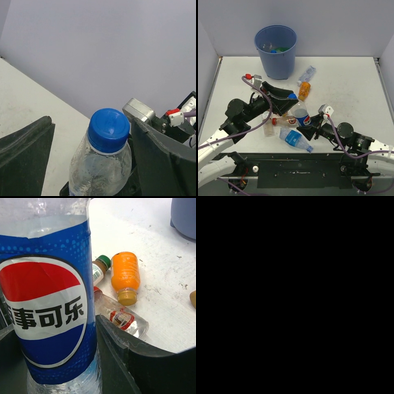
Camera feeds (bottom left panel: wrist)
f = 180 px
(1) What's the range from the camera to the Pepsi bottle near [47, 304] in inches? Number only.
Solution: 2.9
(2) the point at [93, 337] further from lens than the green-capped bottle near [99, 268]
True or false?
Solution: false
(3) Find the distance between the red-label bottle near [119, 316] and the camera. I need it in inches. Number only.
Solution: 13.1
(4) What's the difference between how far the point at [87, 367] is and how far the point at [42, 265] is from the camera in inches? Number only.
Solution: 1.4
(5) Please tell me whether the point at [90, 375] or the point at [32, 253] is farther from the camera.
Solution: point at [90, 375]
